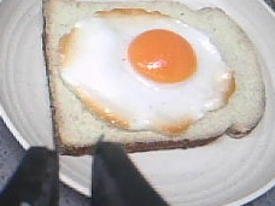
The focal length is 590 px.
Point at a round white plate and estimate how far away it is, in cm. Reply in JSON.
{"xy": [18, 36], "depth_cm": 36.9}
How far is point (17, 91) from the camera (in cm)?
34.6
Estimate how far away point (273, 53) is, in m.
0.383
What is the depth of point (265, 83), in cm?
37.7
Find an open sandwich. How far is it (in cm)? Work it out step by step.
Position in the image: (151, 72)
Edges: (47, 76), (260, 64)
Size in the image = √((260 - 47)² + (76 - 64)²) = 213 px
Actual size ≈ 13.5 cm
Depth = focal length · actual size / size in the image = 590 · 13.5 / 213 = 37.4 cm
